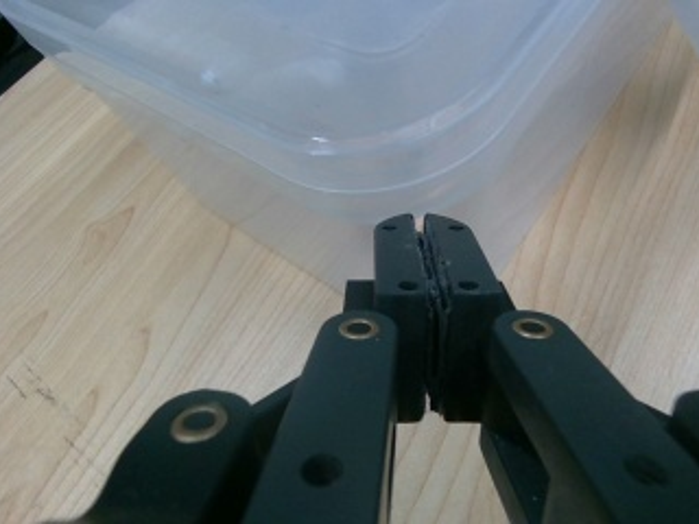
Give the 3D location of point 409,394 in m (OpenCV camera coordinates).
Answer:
(0.011, 0.024, 0.087)

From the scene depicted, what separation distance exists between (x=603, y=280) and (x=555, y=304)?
0.072 ft

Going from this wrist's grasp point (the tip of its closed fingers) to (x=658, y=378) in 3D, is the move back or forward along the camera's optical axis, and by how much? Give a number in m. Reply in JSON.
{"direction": "forward", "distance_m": 0.049}

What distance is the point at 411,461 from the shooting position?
0.168 metres

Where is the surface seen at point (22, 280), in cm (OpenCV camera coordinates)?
(-17.1, 1.0, 26.1)

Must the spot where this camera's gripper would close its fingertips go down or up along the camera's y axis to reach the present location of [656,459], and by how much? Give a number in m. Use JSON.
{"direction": "down", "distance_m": 0.019}

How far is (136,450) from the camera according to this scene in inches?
2.18

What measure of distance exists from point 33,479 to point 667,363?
9.94 inches

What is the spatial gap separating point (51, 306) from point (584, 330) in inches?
9.80

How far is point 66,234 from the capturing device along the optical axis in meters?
0.269

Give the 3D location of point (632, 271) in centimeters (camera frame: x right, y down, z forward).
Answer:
(11.2, 0.4, 18.0)

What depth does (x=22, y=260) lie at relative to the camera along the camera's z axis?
268 mm

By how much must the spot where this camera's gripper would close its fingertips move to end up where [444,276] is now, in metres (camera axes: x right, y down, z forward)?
(0.001, 0.001, -0.017)

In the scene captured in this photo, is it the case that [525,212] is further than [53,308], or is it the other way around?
[53,308]

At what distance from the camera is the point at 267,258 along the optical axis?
22.8 cm

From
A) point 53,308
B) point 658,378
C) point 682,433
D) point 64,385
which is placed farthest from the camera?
point 53,308

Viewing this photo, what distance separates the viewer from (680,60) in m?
0.222

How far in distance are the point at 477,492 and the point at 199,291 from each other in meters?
0.148

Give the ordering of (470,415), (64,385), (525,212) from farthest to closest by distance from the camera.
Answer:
(64,385) → (525,212) → (470,415)

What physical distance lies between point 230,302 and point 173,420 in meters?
0.164

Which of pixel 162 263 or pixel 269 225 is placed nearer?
pixel 269 225

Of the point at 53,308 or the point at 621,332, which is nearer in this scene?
the point at 621,332

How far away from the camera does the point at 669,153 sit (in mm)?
199

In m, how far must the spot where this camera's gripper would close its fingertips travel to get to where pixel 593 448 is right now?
0.064

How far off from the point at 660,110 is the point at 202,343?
0.777 feet

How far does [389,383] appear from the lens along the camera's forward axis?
6.4cm

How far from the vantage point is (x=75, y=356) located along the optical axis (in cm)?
22.8
